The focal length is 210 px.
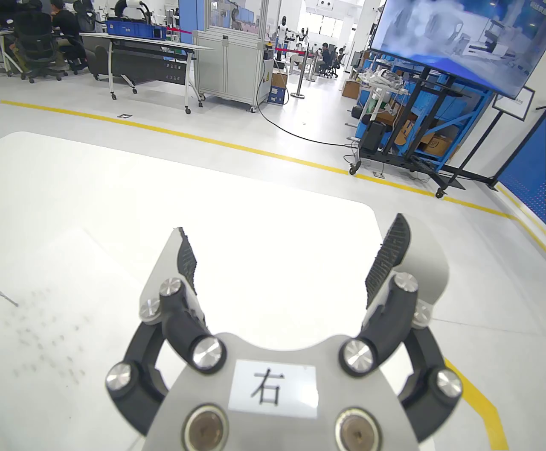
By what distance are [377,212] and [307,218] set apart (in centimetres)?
146.2

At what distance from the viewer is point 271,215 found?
1.449ft

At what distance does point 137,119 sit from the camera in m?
2.455

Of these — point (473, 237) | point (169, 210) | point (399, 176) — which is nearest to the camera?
point (169, 210)

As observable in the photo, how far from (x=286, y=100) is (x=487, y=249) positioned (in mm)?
3738

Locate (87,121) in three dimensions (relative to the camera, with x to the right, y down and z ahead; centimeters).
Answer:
(-225.7, -113.1, 228.7)

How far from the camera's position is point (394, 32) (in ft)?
5.812

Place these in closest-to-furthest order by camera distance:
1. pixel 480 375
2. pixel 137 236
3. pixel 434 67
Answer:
pixel 137 236 → pixel 480 375 → pixel 434 67

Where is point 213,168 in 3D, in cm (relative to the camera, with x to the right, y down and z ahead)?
(-55.8, -42.7, 186.7)

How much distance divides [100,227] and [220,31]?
3212 millimetres

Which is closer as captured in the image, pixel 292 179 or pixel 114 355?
pixel 114 355

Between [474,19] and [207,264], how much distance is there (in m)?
2.723

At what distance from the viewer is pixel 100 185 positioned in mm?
437

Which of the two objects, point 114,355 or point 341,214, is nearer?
point 114,355

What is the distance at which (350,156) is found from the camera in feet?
8.167

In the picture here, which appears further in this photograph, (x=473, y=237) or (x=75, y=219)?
(x=473, y=237)

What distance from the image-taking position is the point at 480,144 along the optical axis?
211.0 cm

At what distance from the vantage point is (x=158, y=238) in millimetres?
355

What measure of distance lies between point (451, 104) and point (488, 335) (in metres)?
2.296

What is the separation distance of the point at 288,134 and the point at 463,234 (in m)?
2.162

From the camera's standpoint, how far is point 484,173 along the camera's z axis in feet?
7.849

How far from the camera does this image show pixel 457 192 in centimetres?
209.0

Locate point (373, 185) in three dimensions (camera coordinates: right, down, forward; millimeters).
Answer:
(982, -287, 1987)
